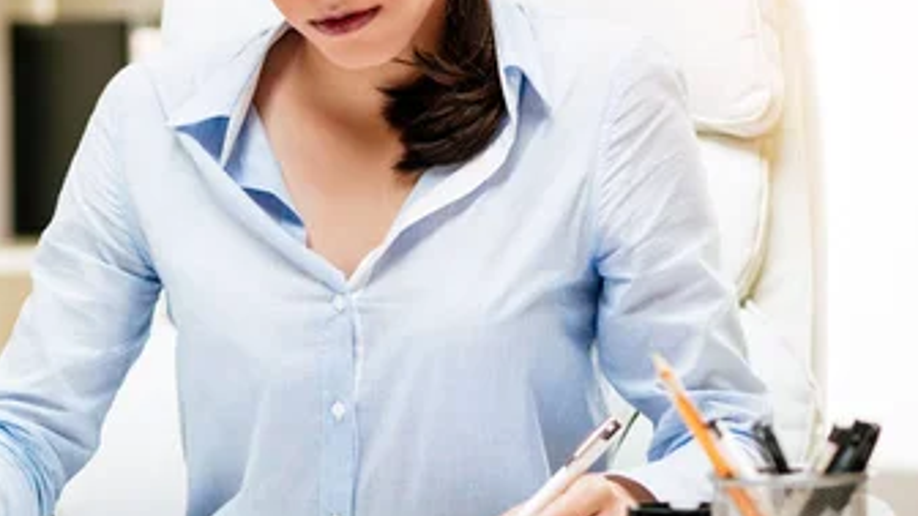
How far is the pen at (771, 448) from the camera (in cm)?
182.7
